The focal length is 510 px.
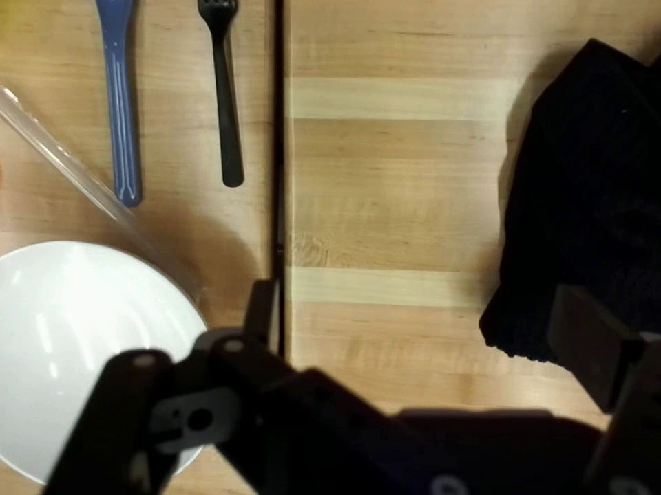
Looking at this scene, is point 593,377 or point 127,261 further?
point 127,261

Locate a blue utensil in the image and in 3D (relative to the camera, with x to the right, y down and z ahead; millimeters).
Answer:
(120, 117), at (-141, -88, 339)

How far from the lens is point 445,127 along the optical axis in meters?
0.337

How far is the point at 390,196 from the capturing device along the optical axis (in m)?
0.351

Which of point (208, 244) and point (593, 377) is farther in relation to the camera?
point (208, 244)

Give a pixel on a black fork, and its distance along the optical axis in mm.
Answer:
[225, 103], 337 mm

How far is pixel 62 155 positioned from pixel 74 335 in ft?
0.428

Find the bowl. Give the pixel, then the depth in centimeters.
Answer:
(57, 344), 36.3 centimeters

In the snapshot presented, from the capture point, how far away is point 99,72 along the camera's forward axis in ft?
1.111

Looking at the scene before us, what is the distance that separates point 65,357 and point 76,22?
0.767ft

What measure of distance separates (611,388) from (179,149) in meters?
0.302

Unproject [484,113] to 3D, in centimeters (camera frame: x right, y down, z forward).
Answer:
(10.1, -8.8, 33.4)

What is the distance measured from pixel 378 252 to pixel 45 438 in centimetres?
26.7

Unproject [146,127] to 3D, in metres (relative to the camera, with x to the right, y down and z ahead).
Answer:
(-0.127, -0.083, 0.348)

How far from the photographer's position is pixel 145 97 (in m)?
0.343

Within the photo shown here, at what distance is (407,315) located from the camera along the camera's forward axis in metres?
0.373

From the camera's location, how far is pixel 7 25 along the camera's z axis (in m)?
0.335

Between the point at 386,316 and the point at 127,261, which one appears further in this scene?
the point at 386,316

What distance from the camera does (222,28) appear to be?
0.326 metres

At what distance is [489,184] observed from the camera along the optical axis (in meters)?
0.346

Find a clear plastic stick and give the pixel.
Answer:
(59, 154)
